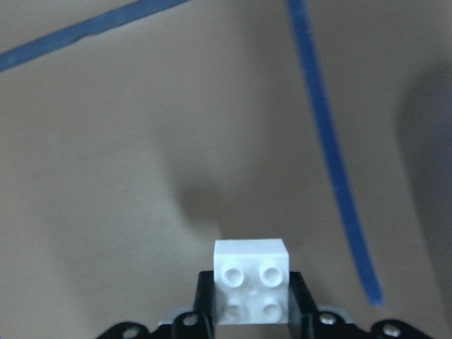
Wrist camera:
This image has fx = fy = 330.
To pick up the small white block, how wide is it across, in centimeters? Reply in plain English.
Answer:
The real-world width of the small white block is close to 3.1 cm.
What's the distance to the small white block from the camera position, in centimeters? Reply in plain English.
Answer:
The camera sees the small white block at a depth of 14.0 cm.
